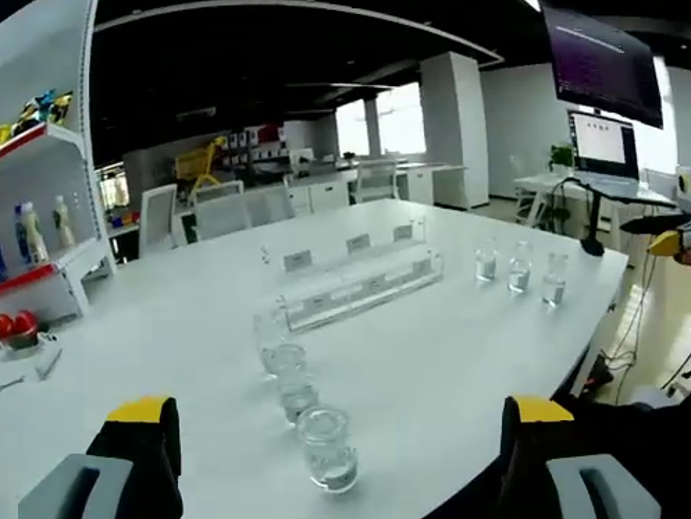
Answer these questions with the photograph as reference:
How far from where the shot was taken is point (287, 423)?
0.953 ft

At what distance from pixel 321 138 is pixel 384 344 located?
594.9 cm

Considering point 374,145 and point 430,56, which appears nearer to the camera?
point 430,56

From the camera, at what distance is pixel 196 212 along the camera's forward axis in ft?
3.81

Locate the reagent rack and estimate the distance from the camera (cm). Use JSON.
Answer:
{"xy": [364, 284], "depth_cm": 52.2}

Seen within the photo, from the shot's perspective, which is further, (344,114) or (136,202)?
(344,114)

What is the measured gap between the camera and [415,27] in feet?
9.09

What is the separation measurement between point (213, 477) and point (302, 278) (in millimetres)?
351

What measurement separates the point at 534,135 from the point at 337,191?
3.81 m

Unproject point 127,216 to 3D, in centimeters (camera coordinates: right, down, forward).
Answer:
(-206.4, -41.0, 222.2)

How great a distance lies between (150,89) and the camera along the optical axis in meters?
3.29

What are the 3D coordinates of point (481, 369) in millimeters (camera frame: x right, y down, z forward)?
(177, 142, 335)

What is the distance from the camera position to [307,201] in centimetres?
269.9

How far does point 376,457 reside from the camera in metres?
0.24

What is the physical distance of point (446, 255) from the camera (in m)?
0.72

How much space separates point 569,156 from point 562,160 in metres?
0.09

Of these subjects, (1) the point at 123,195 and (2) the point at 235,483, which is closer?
(2) the point at 235,483

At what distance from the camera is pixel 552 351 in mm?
331
